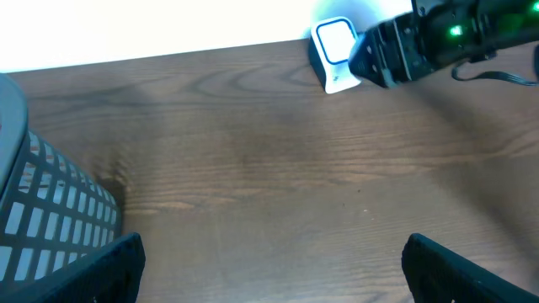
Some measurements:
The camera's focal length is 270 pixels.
Would the gripper still be short of the basket at (61, 220) after advancing 30 centimeters in the direction it points? Answer yes or no.

no

In this wrist-cam shot, is the basket at (61, 220) on the left or the right side of the fingers?

left

